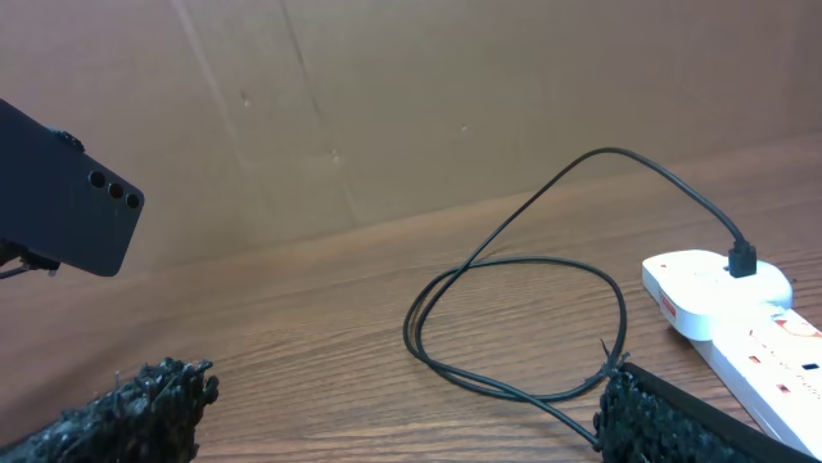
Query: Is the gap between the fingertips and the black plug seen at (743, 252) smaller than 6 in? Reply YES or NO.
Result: NO.
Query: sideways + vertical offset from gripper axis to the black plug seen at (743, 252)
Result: Right: 8.3 in, down: 2.0 in.
